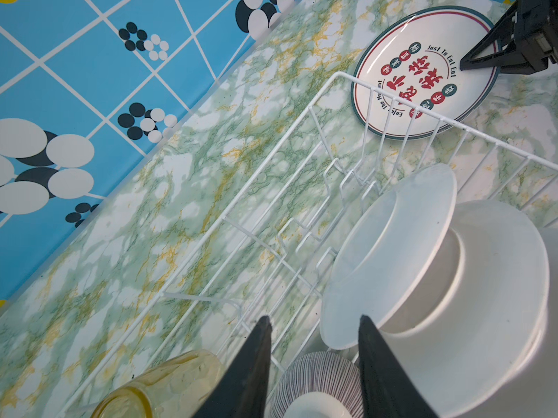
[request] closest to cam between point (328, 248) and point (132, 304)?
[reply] point (328, 248)
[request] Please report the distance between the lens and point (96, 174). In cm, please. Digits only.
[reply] 47.3
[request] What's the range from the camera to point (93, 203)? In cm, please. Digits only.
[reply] 49.8
